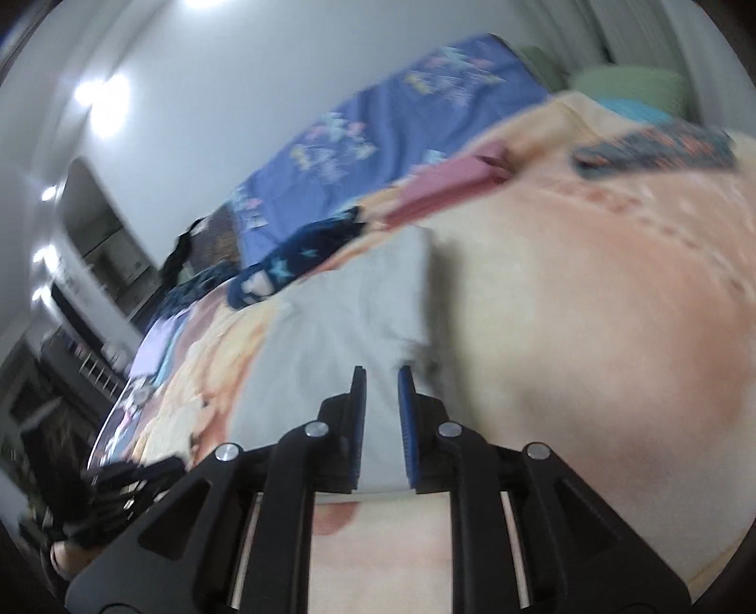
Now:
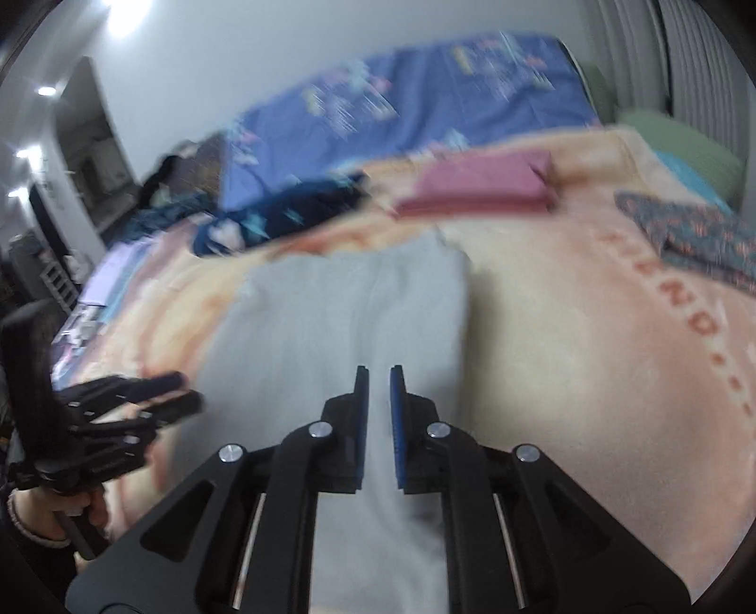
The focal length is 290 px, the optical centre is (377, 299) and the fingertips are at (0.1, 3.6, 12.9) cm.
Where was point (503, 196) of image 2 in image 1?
[460, 185]
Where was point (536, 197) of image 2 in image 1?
[484, 177]
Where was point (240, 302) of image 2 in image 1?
[278, 318]
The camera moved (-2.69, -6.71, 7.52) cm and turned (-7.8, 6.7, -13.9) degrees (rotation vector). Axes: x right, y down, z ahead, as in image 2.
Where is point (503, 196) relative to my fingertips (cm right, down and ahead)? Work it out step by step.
Match in image 1: (460, 185)
Lens distortion: too large to triangulate
Depth by eye ≈ 28.3 cm
Right of the camera ≈ 13.9 cm
Down from the camera ≈ -11.3 cm
From the fingertips = (right, down, depth) − fingertips = (13.9, -11.3, 28.3) − (0.1, 3.6, 12.9) = (13.8, -14.9, 15.4) cm
Would closing now pinch that exact spot? no
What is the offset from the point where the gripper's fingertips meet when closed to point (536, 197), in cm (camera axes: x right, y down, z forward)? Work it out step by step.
Match in image 1: (484, 177)
Lens distortion: too large to triangulate
Depth by eye ≈ 26.5 cm
Right of the camera ≈ 17.2 cm
Down from the camera ≈ -11.0 cm
From the fingertips = (right, down, depth) − fingertips = (17.2, -11.0, 26.5) − (0.1, 3.6, 12.9) = (17.1, -14.6, 13.6) cm
Would closing now pinch that exact spot? no
